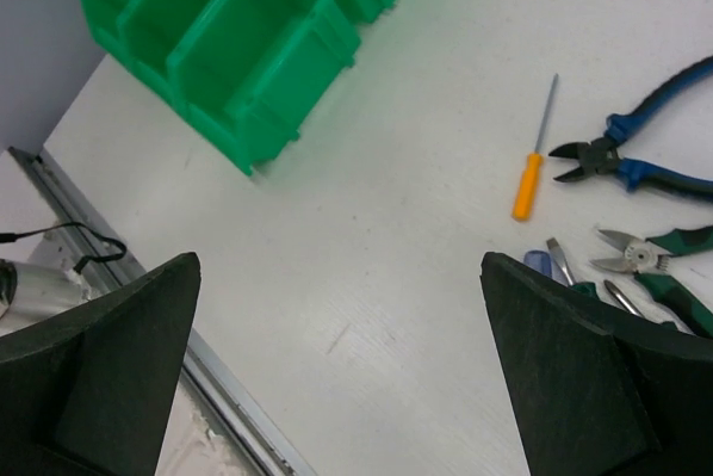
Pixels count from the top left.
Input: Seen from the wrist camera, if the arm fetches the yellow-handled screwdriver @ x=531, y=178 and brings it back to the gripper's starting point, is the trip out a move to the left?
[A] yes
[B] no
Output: B
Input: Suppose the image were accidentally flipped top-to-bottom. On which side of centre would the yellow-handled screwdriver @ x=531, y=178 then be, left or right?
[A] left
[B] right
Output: B
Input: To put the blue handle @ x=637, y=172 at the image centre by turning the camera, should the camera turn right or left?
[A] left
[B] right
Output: B
